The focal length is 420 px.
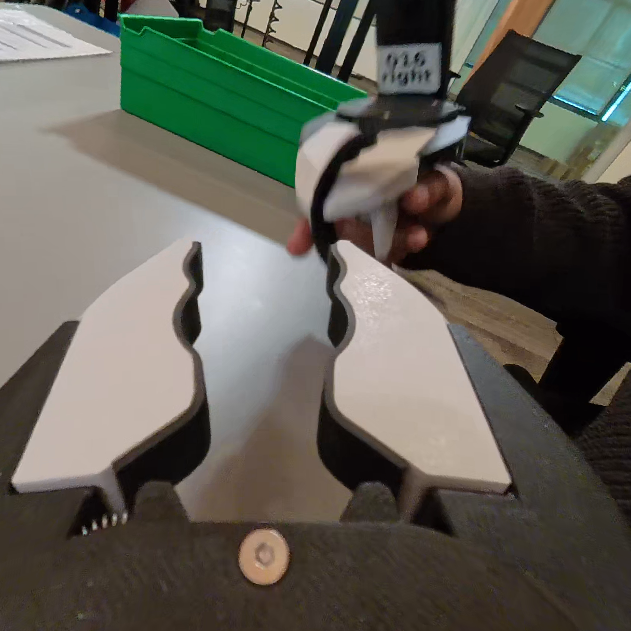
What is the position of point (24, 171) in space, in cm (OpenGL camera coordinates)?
(-24.2, 12.0, -30.8)

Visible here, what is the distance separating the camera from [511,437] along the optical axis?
7.5 cm

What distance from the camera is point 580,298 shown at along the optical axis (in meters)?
0.384

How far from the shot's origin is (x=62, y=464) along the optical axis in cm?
6.3

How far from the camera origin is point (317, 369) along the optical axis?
28.5 cm

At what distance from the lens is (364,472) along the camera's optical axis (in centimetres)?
7.4

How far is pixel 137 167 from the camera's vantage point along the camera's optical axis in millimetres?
384

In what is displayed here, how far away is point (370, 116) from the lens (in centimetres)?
23.8

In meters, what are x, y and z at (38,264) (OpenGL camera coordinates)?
(-0.178, 0.034, -0.246)

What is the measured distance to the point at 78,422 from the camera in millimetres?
68

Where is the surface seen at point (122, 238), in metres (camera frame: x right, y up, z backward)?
(-0.149, 0.060, -0.298)

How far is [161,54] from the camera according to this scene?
0.415 m
